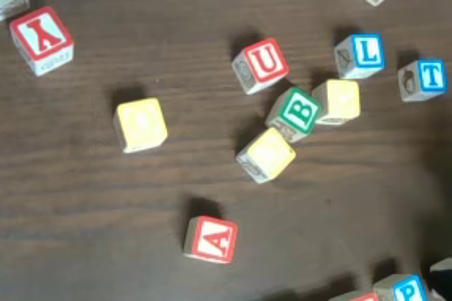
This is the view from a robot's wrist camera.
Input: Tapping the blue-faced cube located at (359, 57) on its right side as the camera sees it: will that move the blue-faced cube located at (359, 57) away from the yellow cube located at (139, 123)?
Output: no
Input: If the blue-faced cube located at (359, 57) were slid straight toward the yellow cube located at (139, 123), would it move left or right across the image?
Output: left
